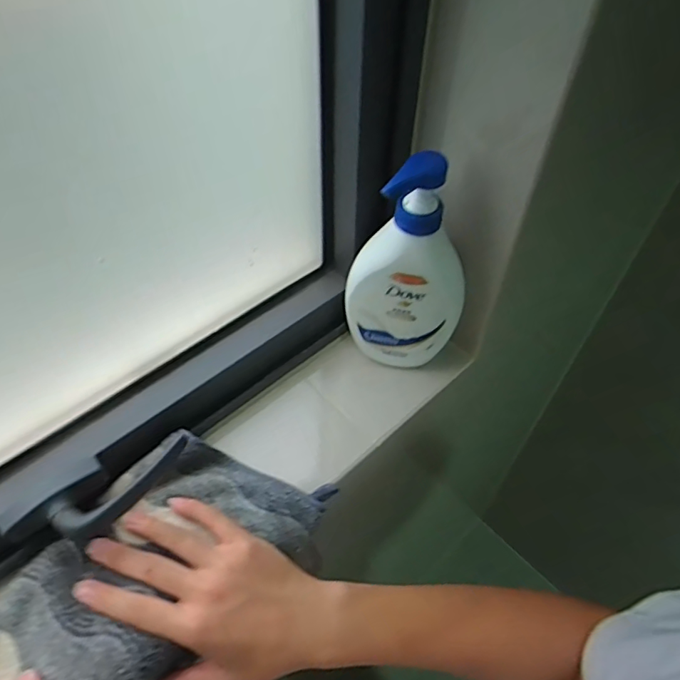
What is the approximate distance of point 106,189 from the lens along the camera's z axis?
0.585 metres

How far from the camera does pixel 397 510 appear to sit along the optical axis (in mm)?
781

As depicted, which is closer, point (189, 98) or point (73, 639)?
point (73, 639)

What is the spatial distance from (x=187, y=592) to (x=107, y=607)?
53mm

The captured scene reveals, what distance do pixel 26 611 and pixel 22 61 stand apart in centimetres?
52.6

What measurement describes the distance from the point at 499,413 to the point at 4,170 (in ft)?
2.213

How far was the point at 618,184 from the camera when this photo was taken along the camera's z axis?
447 millimetres

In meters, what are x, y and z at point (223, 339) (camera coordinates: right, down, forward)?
(-0.108, 0.000, 0.473)

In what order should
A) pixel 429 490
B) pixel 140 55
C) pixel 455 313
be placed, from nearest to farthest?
pixel 455 313 → pixel 140 55 → pixel 429 490

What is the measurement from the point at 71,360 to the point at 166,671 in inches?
14.44

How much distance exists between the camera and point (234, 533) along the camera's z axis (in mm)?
378

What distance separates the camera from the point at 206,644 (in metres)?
0.338

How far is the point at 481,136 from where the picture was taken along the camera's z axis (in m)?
0.406

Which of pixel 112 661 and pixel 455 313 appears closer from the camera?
pixel 112 661

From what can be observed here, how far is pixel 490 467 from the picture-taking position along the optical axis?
0.745 metres

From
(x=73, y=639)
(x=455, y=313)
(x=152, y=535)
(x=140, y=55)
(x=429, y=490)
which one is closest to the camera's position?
(x=73, y=639)

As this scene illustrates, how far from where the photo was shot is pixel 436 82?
17.19 inches

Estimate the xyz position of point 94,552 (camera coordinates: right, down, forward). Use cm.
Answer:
(-18.1, 15.6, 37.4)

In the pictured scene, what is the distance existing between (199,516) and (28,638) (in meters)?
0.132

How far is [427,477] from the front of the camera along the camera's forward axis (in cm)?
76.9

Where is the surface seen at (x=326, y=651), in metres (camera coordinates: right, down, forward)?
(-0.009, 0.215, 0.358)

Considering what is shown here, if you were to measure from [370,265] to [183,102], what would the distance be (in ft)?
1.011

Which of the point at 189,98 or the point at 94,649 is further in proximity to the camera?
the point at 189,98
